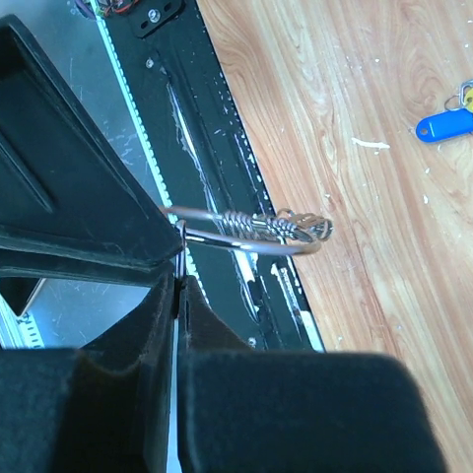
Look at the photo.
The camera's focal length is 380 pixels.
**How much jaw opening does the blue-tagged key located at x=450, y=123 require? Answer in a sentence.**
A gripper closing on the blue-tagged key located at x=450, y=123 needs an opening of about 22 mm.

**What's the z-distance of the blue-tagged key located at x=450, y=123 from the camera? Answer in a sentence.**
The blue-tagged key located at x=450, y=123 is at a depth of 318 mm.

